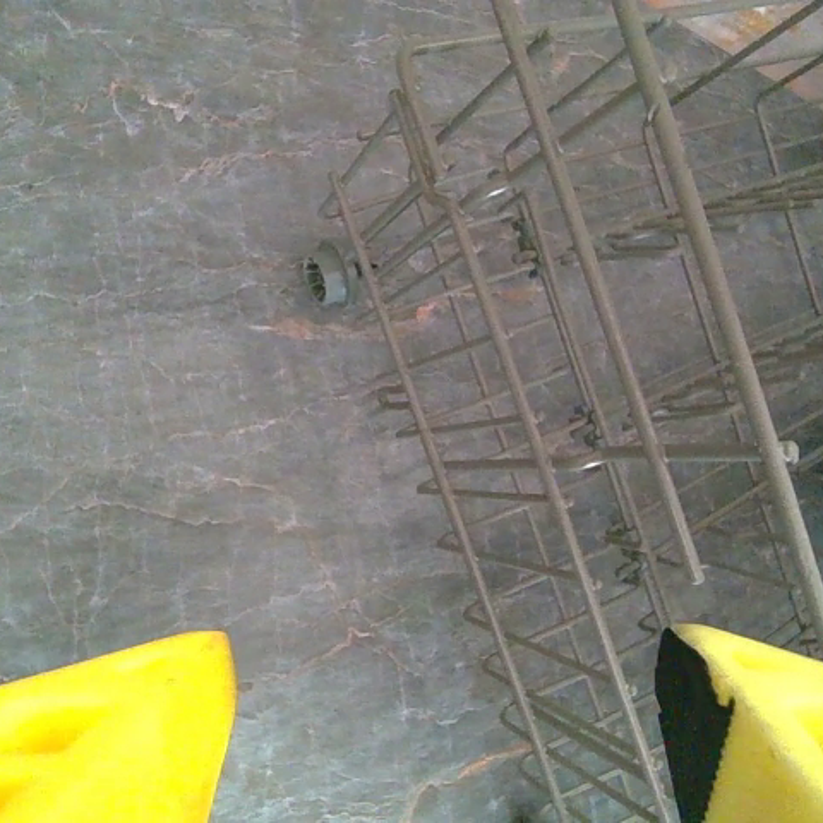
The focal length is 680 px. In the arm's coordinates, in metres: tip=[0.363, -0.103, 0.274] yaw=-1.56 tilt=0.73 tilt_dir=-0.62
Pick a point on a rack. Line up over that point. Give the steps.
Rack: at (655, 283)
Spot straight below the gripper: (201, 544)
Error right in the image ≈ 0.292 m
Error up in the image ≈ 0.164 m
Image right, in the arm's axes = (cos(yaw), sin(yaw)) = (cos(-1.56), sin(-1.56)) = (0.011, -1.000)
Image up, in the arm's axes = (-sin(yaw), cos(yaw)) = (1.000, 0.011)
Move = error right × image right + error up × image up = 0.292 × (0.011, -1.000) + 0.164 × (1.000, 0.011) = (0.167, -0.290) m
Goal = tip + move = (0.363, -0.103) + (0.167, -0.290) = (0.530, -0.393) m
Length of the move = √(0.167² + (-0.290)²) = 0.335 m
Already lined up (within 0.02 m)? 0.335 ≥ 0.02, so no
